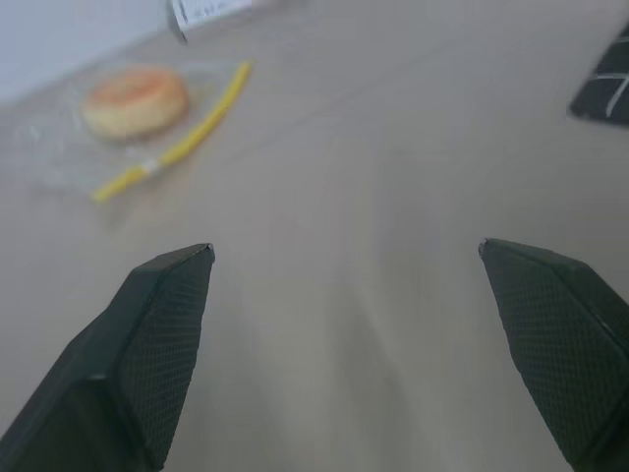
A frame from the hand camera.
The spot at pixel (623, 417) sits 5.7 cm from the camera.
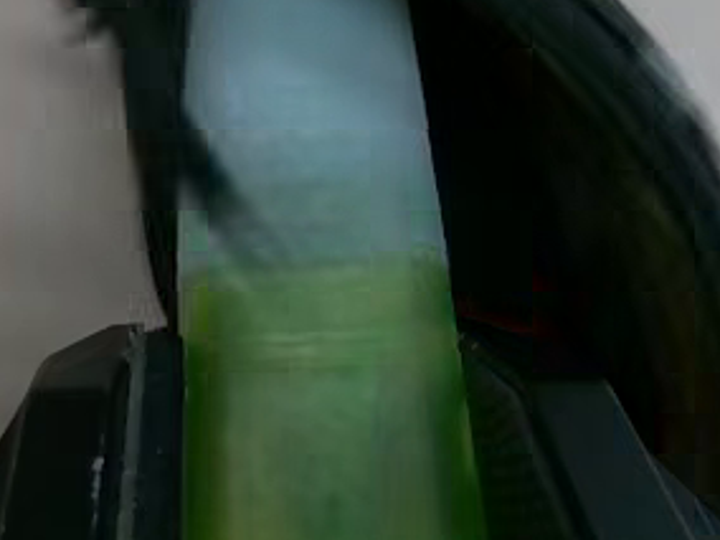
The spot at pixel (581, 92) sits 9.4 cm from the camera.
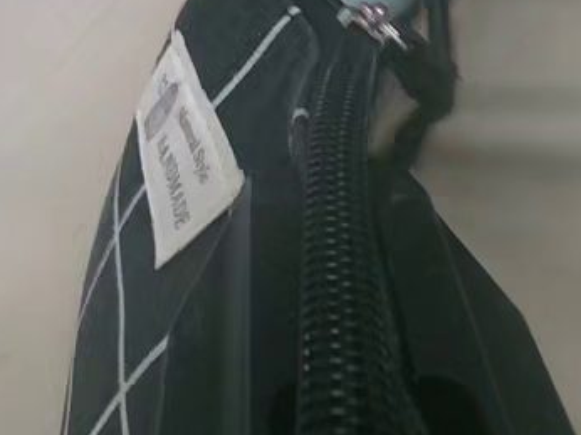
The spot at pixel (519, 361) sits 6.6 cm from the camera.
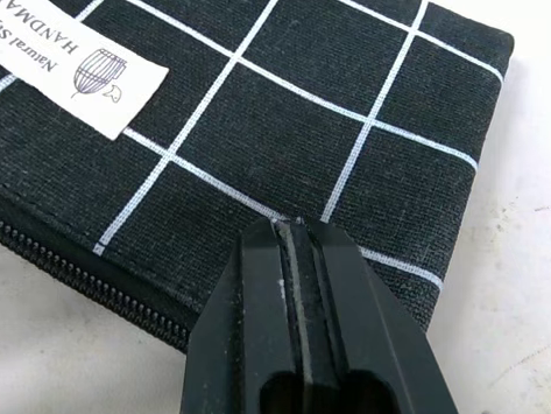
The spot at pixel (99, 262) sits 9.2 cm from the camera.
